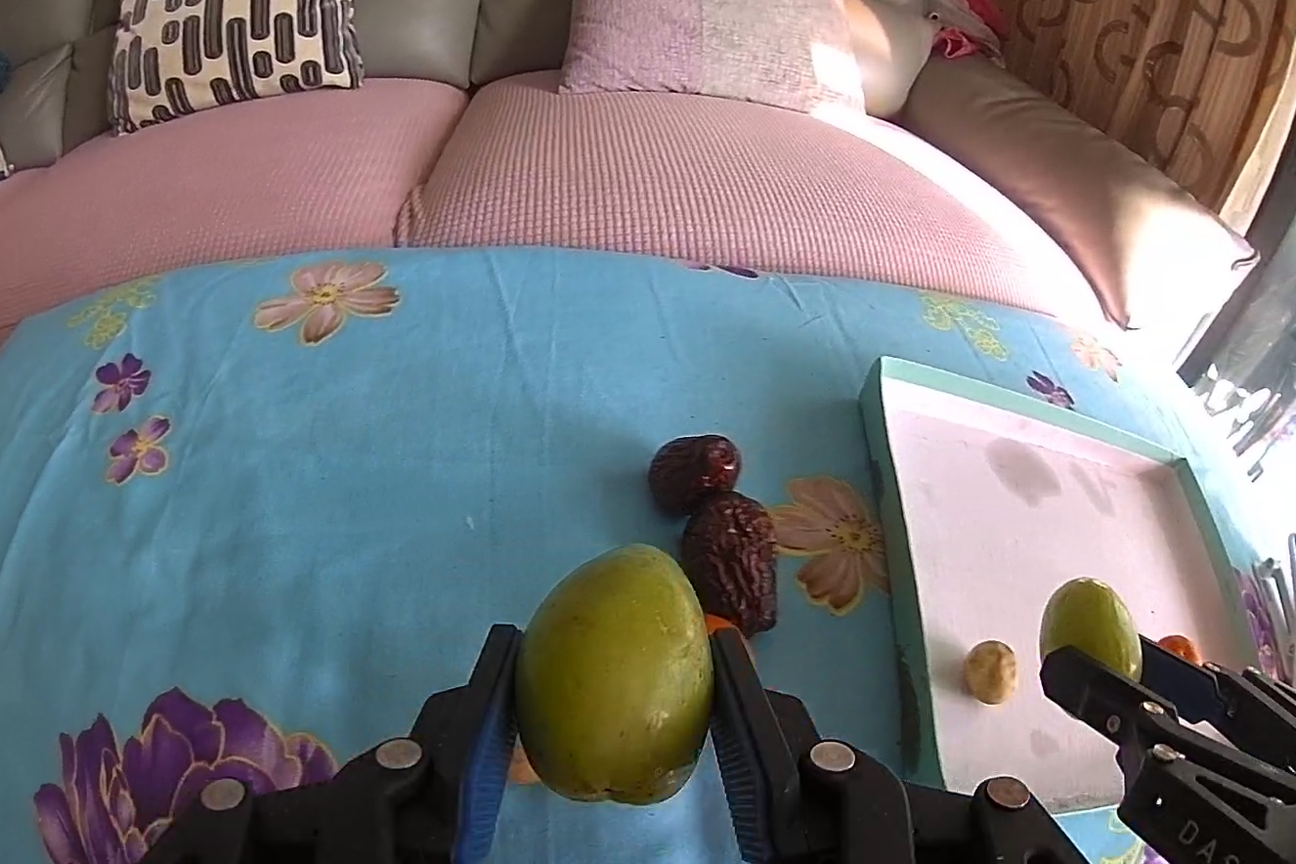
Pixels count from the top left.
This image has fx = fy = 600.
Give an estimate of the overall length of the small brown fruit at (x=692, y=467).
about 4.0 centimeters
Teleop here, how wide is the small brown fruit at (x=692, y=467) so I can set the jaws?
about 2.6 centimeters
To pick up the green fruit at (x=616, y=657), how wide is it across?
about 3.4 centimeters
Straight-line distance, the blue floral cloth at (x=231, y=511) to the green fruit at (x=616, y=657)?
about 20.9 centimeters
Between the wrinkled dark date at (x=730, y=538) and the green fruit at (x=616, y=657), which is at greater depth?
the wrinkled dark date
